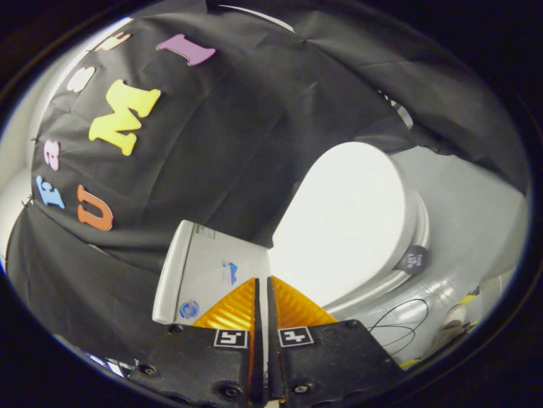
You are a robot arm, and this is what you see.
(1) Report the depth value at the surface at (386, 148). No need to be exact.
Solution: 85 cm
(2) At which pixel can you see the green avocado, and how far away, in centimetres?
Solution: No green avocado in this image
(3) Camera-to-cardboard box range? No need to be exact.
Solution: Not in the image
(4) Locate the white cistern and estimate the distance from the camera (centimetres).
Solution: (203, 266), 43 cm
